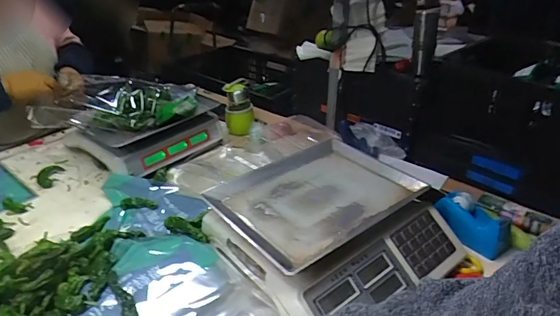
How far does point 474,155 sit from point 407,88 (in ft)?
0.762

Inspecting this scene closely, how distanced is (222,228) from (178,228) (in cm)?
12.4

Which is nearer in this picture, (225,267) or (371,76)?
(225,267)

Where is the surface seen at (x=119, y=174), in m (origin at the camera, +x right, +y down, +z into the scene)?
(-0.361, 0.038, 0.920)

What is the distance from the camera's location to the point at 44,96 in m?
0.960

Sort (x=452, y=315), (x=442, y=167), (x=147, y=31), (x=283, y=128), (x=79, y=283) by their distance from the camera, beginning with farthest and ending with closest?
(x=147, y=31) → (x=283, y=128) → (x=442, y=167) → (x=79, y=283) → (x=452, y=315)

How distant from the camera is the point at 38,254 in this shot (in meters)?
0.689

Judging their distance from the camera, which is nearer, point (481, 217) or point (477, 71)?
point (481, 217)

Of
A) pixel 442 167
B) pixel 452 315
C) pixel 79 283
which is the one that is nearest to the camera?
pixel 452 315

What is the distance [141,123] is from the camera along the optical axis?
96.8 centimetres

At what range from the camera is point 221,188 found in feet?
2.449

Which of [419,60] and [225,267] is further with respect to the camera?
[419,60]

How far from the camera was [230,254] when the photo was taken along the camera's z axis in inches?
27.93

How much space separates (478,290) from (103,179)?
0.872 m

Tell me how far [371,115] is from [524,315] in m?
0.880

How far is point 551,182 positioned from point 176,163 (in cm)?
85.8

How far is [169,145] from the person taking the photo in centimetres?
101.5

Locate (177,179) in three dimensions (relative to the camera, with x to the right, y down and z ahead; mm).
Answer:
(-242, 51, 968)

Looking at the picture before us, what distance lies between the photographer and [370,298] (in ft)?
2.032

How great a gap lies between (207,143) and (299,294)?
595 millimetres

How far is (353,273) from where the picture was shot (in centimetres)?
63.5

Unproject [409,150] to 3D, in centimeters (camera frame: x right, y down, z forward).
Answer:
(32.8, -1.9, 104.1)

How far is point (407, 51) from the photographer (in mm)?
1176
